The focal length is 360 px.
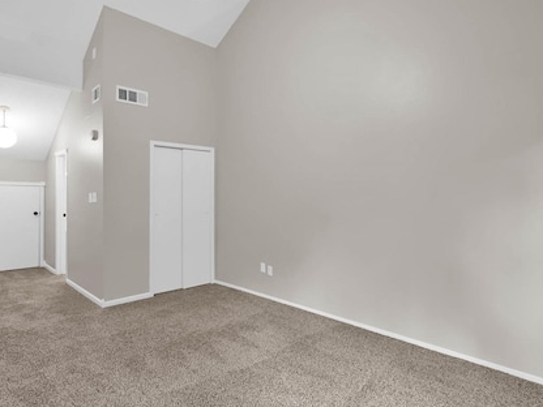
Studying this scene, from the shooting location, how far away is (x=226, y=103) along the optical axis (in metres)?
4.94

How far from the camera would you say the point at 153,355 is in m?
2.96

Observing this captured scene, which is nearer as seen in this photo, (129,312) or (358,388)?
(358,388)

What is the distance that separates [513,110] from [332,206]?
1.78 meters

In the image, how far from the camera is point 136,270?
14.5 feet

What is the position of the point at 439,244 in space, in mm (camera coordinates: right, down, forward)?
(1408, 341, 2978)

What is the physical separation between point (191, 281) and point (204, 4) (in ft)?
11.6

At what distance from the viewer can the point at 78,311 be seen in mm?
4023

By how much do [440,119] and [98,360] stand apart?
337cm

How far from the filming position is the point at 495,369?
106 inches

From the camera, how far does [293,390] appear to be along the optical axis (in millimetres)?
2436

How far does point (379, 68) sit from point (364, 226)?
59.1 inches

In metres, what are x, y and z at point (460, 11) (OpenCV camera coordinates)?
(1.52, -1.55, 2.82)

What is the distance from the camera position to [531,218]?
2514 millimetres

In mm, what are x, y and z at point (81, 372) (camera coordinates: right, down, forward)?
(-1386, 1234, 2693)

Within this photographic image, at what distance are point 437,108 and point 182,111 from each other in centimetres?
316

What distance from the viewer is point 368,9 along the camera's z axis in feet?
11.0

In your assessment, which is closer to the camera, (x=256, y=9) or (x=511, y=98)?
(x=511, y=98)

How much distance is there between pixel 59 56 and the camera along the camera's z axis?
173 inches

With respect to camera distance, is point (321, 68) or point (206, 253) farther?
point (206, 253)

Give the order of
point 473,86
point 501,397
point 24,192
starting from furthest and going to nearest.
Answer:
point 24,192 > point 473,86 > point 501,397

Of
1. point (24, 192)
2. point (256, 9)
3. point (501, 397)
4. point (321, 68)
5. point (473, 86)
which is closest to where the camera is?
point (501, 397)

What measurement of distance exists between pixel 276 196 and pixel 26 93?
12.1 ft
